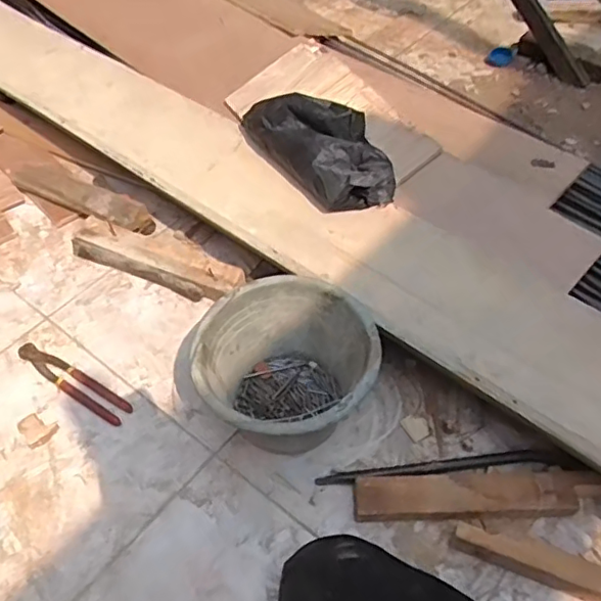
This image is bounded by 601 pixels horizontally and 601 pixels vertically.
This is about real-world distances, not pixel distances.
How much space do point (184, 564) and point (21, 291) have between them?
0.573 meters

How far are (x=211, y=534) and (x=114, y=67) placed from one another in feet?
3.439

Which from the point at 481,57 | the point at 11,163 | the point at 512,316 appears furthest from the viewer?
the point at 481,57

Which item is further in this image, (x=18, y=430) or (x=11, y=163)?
(x=11, y=163)

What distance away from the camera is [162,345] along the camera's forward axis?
98.4cm

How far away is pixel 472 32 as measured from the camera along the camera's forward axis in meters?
1.613

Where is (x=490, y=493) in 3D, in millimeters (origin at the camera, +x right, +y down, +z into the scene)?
(254, 258, 807)

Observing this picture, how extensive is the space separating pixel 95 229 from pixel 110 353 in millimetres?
255

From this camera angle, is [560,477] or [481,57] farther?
[481,57]

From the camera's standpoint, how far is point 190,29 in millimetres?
1378

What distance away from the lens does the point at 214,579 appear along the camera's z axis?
2.481 feet

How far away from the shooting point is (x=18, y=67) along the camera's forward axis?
55.99 inches

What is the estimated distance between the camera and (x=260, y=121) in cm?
109.7

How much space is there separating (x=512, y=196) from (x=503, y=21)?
89.3cm

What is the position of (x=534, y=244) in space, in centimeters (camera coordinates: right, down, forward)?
(37.9, -9.0, 97.7)

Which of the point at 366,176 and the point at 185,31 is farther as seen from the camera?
the point at 185,31

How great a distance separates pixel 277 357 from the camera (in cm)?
95.2

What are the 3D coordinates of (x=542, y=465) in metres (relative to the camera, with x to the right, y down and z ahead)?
(0.333, 0.228, 0.831)

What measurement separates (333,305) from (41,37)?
1.105m

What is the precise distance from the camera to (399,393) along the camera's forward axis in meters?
0.931

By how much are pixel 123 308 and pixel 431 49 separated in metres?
1.052

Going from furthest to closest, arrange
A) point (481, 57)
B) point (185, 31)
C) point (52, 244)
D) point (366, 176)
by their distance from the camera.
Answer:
point (481, 57) > point (185, 31) > point (52, 244) > point (366, 176)

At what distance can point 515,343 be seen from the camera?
34.76 inches
